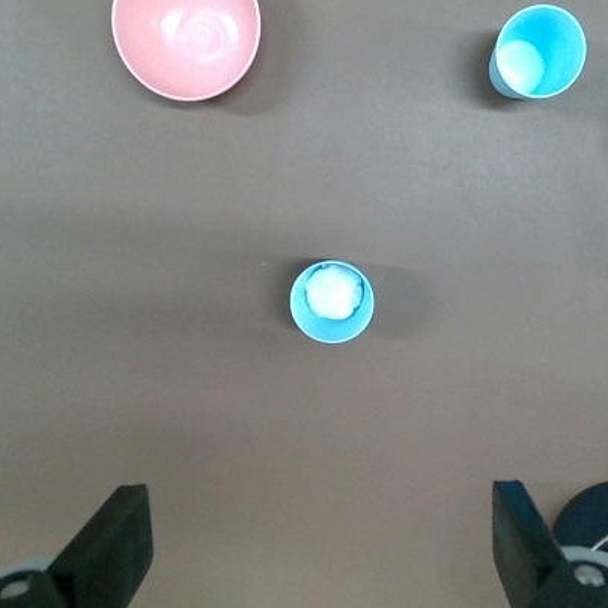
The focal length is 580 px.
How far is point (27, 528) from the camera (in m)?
0.666
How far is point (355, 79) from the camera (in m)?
0.567
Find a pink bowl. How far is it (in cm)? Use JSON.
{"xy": [185, 15], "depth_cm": 55.0}
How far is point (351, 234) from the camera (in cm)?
59.6
